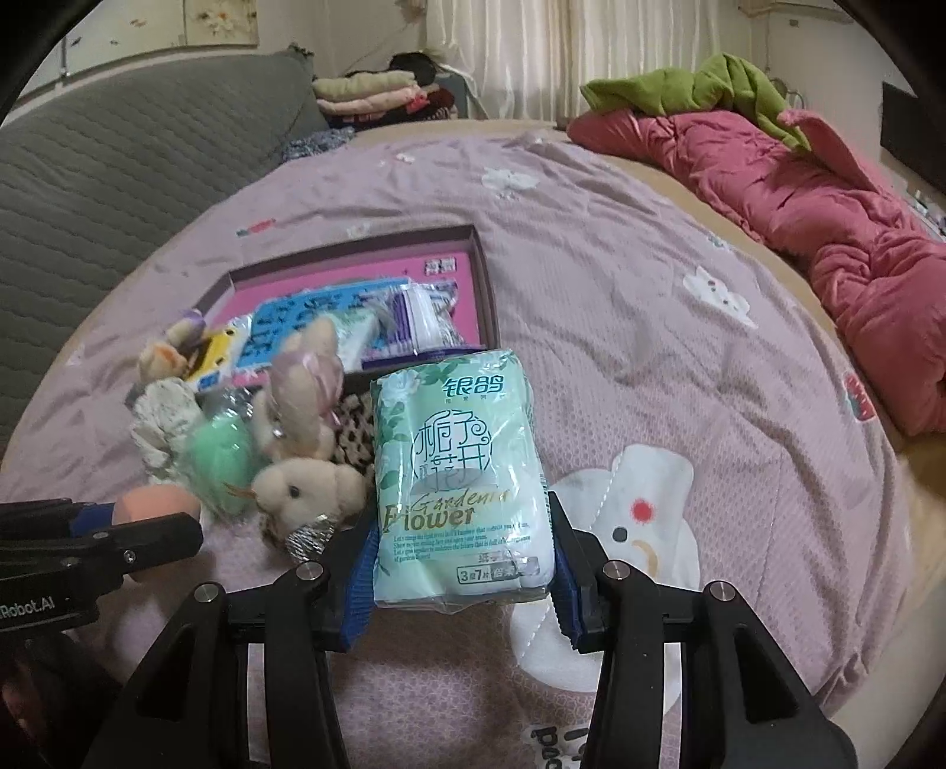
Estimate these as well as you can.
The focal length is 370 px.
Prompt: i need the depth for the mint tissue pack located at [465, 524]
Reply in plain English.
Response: The camera is separated from the mint tissue pack located at [465, 524] by 9.0 centimetres.

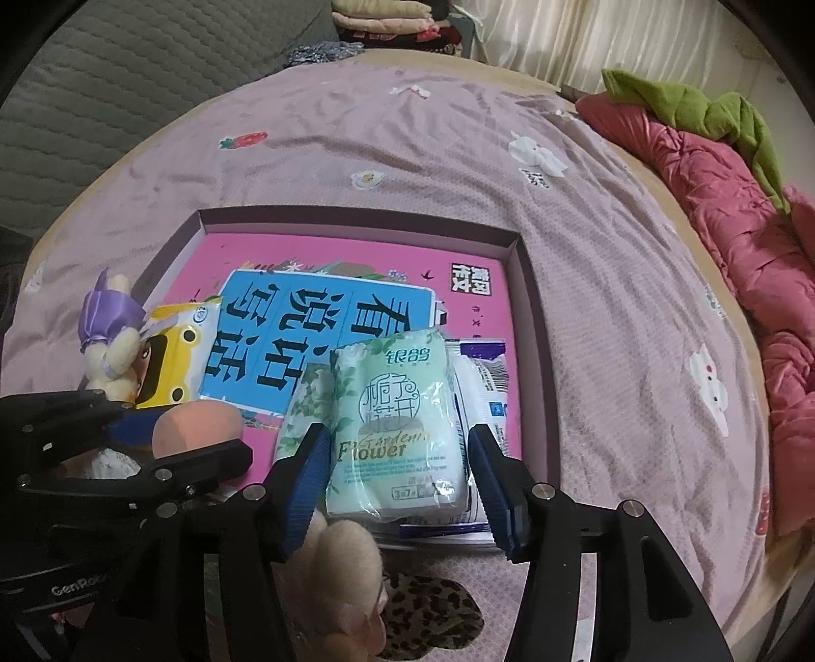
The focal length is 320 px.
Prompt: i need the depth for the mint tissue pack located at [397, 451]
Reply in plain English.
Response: The camera is separated from the mint tissue pack located at [397, 451] by 10.8 centimetres.

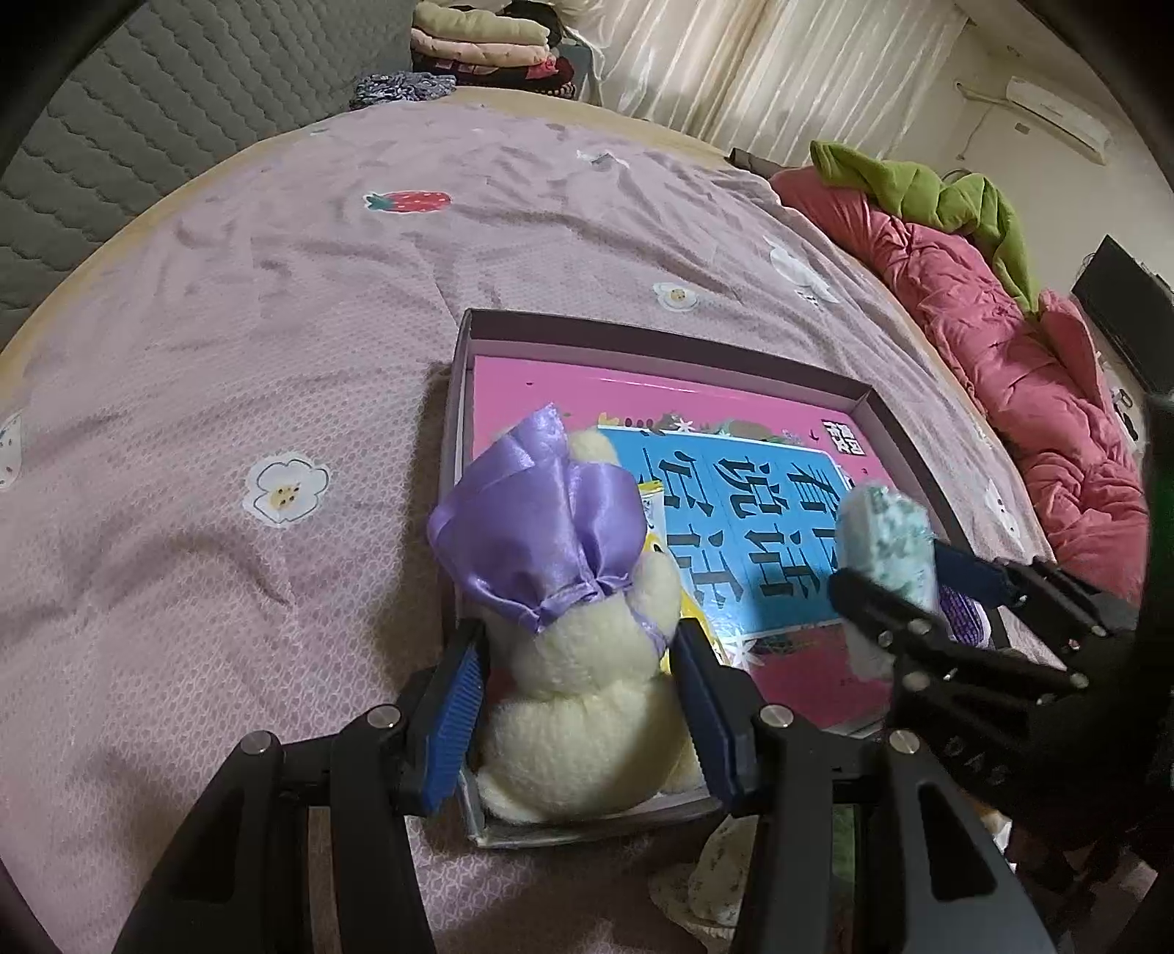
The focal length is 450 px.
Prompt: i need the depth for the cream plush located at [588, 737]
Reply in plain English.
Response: The camera is separated from the cream plush located at [588, 737] by 9.2 centimetres.

